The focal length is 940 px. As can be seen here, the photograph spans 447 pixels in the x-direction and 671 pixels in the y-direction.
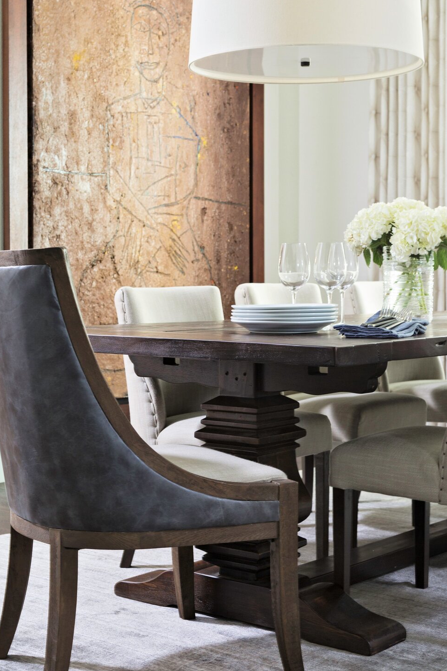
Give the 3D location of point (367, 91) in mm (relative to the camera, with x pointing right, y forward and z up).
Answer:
(841, 5496, 1428)

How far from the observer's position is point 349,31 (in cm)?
242

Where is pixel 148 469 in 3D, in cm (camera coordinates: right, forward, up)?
(-14, 177, -25)

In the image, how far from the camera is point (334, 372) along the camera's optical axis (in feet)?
6.89

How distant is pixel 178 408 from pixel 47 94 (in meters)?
1.78

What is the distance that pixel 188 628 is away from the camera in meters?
2.33

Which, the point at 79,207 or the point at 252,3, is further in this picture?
the point at 79,207

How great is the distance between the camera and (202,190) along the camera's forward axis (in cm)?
492

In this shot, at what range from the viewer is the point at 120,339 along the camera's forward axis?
2.28 metres

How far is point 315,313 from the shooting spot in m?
2.31

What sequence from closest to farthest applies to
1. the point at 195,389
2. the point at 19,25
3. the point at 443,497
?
the point at 443,497
the point at 195,389
the point at 19,25

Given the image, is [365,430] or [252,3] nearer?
[252,3]

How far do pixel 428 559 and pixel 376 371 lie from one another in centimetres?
84

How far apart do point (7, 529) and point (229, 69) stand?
5.83 feet

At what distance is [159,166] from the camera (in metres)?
4.66

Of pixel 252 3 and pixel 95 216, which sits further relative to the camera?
pixel 95 216

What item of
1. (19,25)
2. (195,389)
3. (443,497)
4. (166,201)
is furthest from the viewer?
(166,201)

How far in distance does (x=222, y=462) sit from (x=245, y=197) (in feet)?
10.7

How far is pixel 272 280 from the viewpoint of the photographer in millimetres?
5431

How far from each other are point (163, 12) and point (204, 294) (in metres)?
2.01

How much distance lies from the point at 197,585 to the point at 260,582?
192 mm

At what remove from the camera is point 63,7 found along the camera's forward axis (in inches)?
164

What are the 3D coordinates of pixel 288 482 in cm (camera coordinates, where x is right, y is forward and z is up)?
(13, 194, -30)
